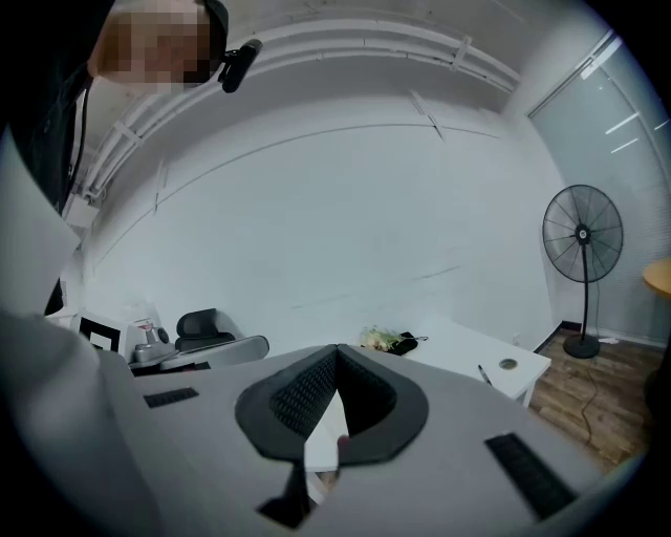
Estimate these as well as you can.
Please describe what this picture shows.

The picture shows a wide-angle view of a room with a white wall, a black standing fan on a wood-patterned floor, a white table with a few items on it, and dark gripper fingers in the foreground, with a partly visible person at the upper left.

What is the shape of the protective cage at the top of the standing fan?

The protective cage of the fan is round.

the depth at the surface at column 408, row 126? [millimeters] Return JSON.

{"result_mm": 942}

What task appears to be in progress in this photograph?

No specific task is evident

